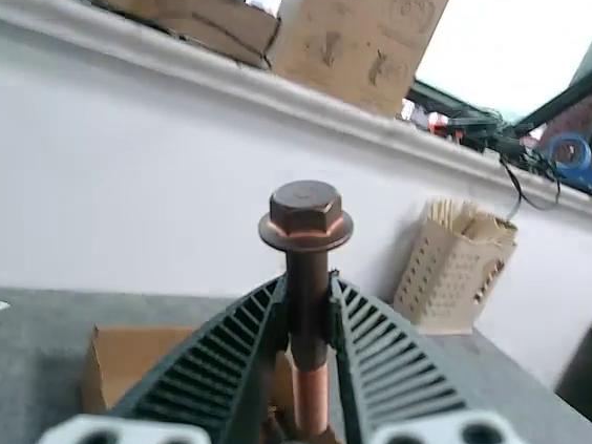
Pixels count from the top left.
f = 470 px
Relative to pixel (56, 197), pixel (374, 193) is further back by twenty centimetres.
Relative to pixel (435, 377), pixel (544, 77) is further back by one hundred twenty-five centimetres.
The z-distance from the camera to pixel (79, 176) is fifty-one centimetres.
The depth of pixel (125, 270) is fifty-seven centimetres.
